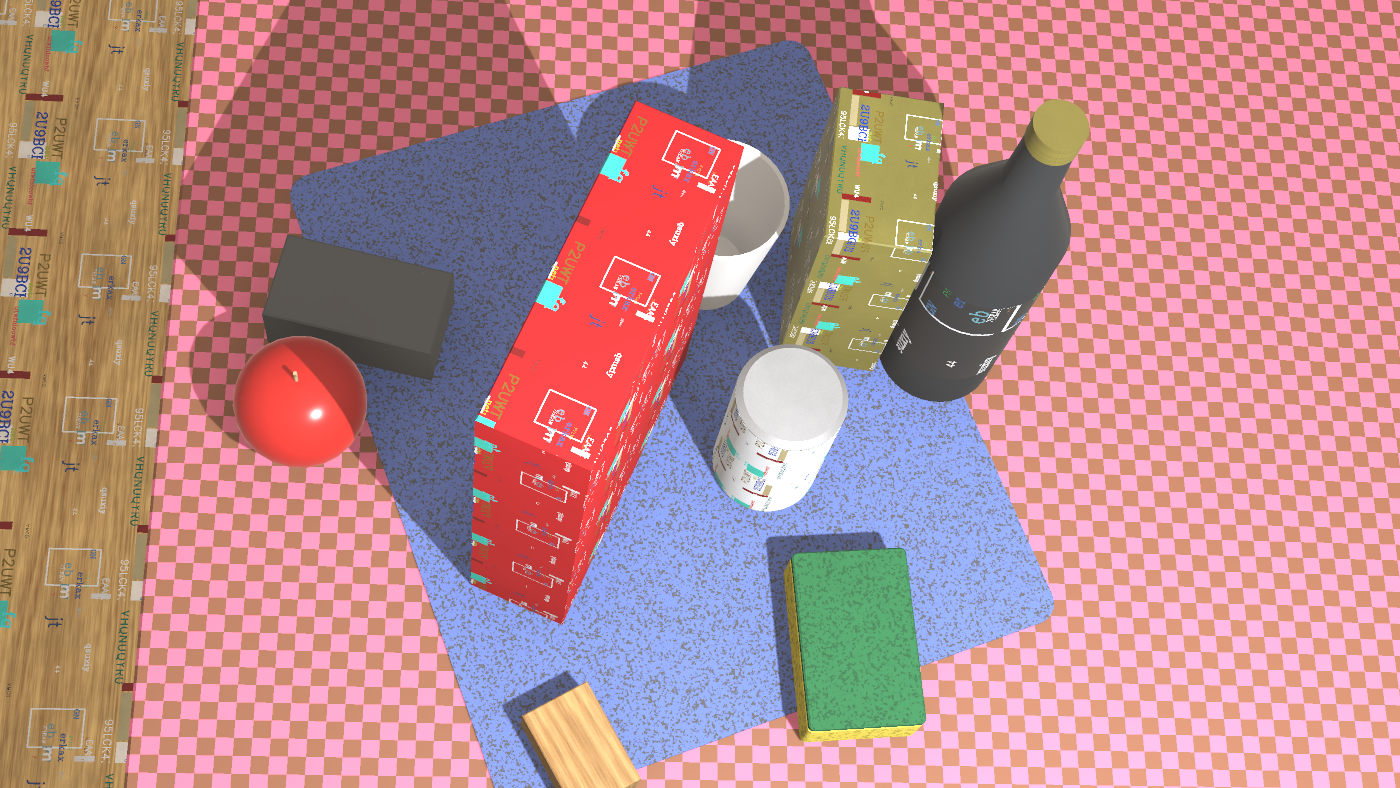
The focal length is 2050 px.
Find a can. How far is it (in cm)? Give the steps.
Pixel: (779, 427)
Edges: (729, 403), (827, 452)
Size in pixels = √((827 - 729)² + (452 - 403)²) = 110 px
Physical size ≈ 6.4 cm
Depth = focal length · physical size / size in pixels = 2050 · 6.4 / 110 = 119.3 cm
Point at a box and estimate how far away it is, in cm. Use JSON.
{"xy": [862, 226], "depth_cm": 116.0}
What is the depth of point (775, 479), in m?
1.222
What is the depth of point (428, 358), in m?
1.256
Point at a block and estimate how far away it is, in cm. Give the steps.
Pixel: (361, 305)
Edges: (271, 286), (446, 327)
Size in pixels = √((446 - 271)² + (327 - 286)²) = 180 px
Physical size ≈ 10.9 cm
Depth = focal length · physical size / size in pixels = 2050 · 10.9 / 180 = 124.1 cm
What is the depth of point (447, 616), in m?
1.237
